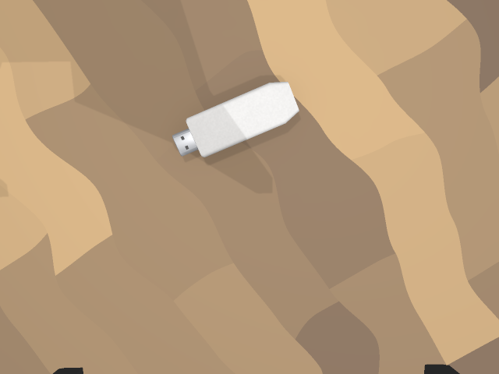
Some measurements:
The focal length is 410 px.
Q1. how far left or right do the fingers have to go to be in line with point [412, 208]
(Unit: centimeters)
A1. Right 6.0 cm.

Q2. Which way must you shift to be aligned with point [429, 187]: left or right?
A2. Right.

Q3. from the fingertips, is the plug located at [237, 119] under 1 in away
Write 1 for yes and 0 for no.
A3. 0

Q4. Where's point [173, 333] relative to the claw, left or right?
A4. Left.

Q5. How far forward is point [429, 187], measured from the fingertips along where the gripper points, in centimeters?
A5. 6.0 cm.

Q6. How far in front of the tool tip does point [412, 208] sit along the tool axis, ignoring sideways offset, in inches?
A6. 2.4 in.

